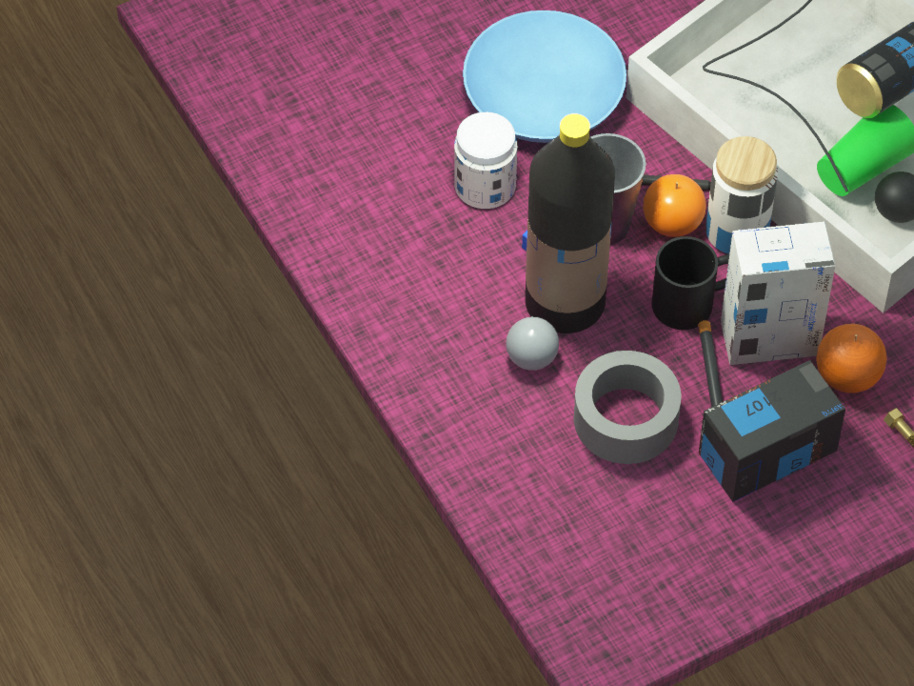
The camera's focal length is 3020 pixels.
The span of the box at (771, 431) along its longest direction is 0.15 m.
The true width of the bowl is 0.18 m.
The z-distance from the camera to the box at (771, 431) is 3.10 m.
